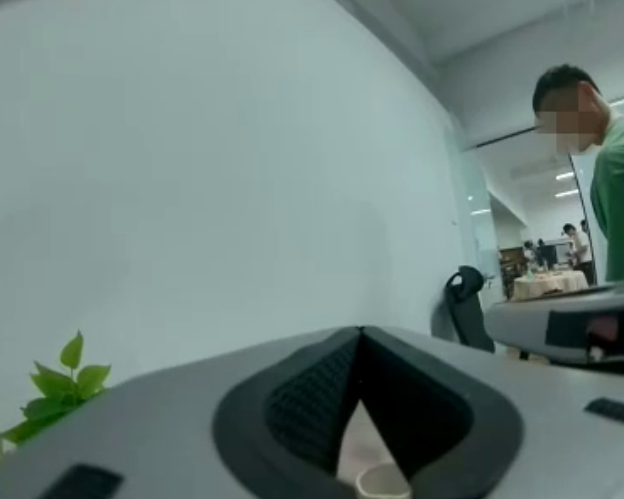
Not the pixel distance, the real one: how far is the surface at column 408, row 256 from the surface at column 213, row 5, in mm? 1090 millimeters
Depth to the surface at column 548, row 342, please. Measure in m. 0.105 meters
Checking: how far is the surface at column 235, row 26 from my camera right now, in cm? 53.2 centimeters
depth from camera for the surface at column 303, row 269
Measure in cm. 69.0 centimeters
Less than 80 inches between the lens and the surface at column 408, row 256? yes
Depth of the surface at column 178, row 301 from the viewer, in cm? 49.5 centimeters
